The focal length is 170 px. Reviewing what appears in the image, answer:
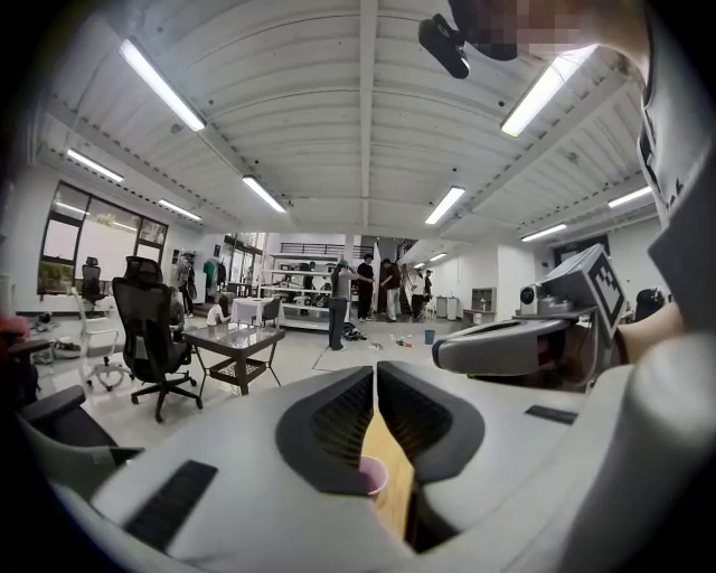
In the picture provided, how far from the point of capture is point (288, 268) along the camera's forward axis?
368.1 cm

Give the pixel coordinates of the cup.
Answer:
[373,478]

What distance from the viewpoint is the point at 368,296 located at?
4059mm

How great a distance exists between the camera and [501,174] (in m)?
1.689

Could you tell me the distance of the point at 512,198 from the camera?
207.9cm

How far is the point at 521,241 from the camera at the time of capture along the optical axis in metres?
3.267

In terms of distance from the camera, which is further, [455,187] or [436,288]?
[436,288]

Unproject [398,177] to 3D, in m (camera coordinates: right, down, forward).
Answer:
(0.463, -1.541, 2.210)

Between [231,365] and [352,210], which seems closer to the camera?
[231,365]

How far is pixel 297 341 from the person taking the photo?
2.823 metres

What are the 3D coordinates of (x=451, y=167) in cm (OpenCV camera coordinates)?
(110.5, -151.7, 182.3)

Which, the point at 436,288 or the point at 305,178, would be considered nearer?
the point at 305,178

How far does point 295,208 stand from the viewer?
10.896 ft

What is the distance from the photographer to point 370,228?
13.369 feet

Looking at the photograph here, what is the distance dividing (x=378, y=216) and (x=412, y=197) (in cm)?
104.0

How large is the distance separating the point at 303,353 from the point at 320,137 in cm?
290.6

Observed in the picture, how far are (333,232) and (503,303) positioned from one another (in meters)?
4.417

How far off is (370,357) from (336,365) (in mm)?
594
